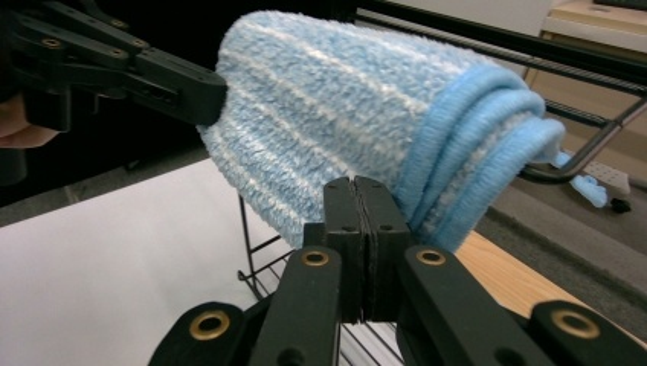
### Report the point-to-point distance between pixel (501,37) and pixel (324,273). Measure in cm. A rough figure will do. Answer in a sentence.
The distance separating pixel (501,37) and pixel (324,273) is roughly 104 centimeters.

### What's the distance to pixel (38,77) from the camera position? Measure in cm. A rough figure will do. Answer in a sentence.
The camera sees pixel (38,77) at a depth of 13 centimeters.

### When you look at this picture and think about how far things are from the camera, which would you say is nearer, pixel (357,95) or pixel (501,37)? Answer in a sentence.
Between pixel (357,95) and pixel (501,37), the one closer to the camera is pixel (357,95).

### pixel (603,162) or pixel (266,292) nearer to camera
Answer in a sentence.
Out of pixel (603,162) and pixel (266,292), closest to the camera is pixel (266,292).

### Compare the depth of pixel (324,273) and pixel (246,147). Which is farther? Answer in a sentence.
Of pixel (324,273) and pixel (246,147), the one farther from the camera is pixel (246,147).

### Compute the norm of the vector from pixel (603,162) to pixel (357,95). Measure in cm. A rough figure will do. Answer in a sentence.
As the crow flies, pixel (603,162) to pixel (357,95) is 136 centimeters.

